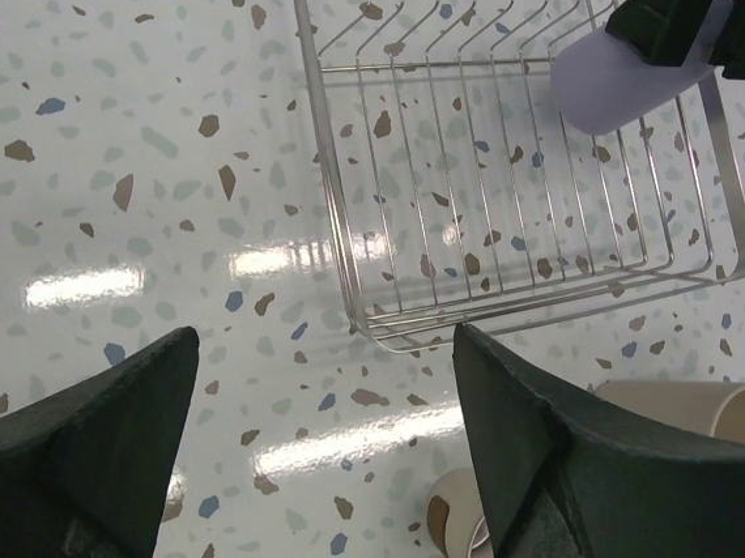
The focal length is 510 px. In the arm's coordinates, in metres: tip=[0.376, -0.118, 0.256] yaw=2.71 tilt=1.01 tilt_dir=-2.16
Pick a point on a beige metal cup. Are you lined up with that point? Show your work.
Beige metal cup: pixel (743, 408)
Spot straight below the gripper: (263, 328)
Offset right in the picture ≈ 0.337 m
Offset up in the picture ≈ -0.060 m
Picture right, in the arm's axes = (cos(yaw), sin(yaw)) = (cos(2.71), sin(2.71)) = (-0.908, 0.418)
Picture up, in the arm's axes = (-sin(yaw), cos(yaw)) = (-0.418, -0.908)
Move = offset right · picture right + offset up · picture up = 0.337 · (-0.908, 0.418) + (-0.060) · (-0.418, -0.908) = (-0.281, 0.195) m
New position = tip + move = (0.376, -0.118) + (-0.281, 0.195) = (0.095, 0.077) m
Distance to move = √((-0.281)² + 0.195²) = 0.342 m
Lined up (within 0.02 m)? 0.342 ≥ 0.02, so no
